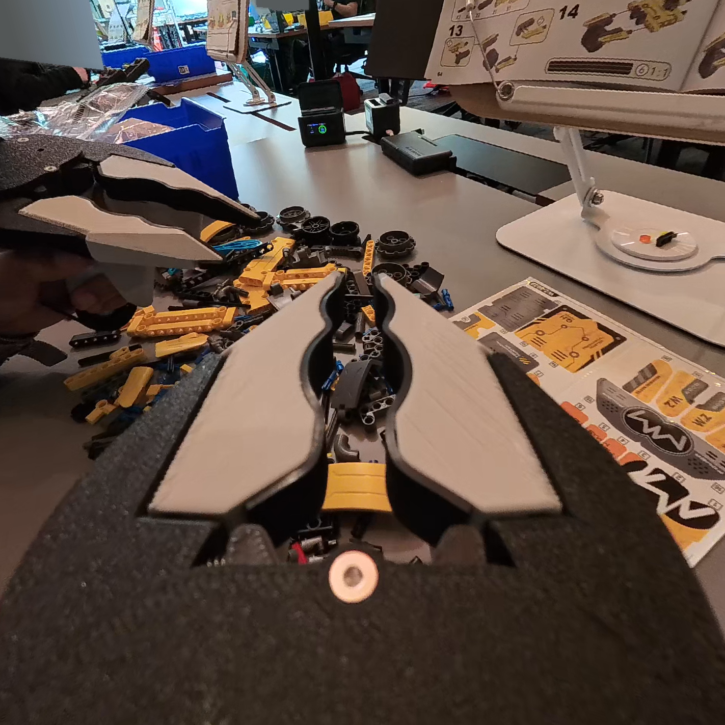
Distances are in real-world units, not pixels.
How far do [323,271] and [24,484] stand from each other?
0.818 feet

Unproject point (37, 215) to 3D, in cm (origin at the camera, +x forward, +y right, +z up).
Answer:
(19.6, -16.0, 7.4)

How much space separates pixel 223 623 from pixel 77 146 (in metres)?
0.287

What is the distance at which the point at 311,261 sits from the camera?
0.367 meters

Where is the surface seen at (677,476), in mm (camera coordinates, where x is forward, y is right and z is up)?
(213, 158, -55)

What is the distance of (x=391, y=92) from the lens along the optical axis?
681 mm

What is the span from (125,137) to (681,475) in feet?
2.202

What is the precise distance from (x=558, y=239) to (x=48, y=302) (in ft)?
1.354

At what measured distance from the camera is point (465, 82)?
29.3 cm

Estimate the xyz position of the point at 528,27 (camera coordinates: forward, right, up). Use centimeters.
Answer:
(24.6, 10.9, 22.2)

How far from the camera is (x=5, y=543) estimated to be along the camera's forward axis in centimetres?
23.0

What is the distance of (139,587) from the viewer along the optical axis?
59mm

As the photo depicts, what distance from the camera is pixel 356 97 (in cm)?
372.9

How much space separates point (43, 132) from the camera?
1.555ft

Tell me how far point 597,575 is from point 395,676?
3.1 centimetres

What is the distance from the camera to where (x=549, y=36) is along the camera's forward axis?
0.777ft

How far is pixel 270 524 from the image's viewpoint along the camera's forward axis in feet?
0.231

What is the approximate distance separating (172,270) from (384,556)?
32.0 cm

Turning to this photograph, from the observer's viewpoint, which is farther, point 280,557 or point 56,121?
point 56,121
